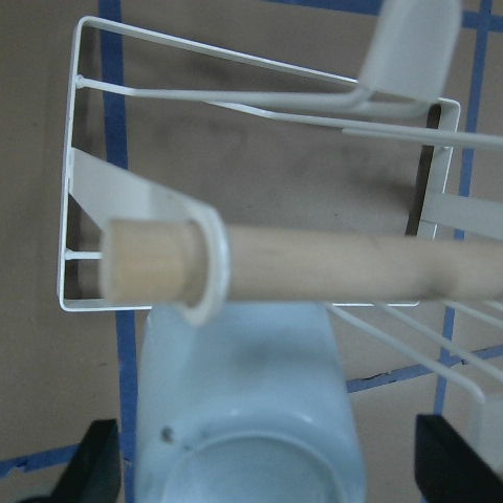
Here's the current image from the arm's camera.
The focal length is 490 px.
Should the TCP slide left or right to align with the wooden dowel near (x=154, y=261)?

left

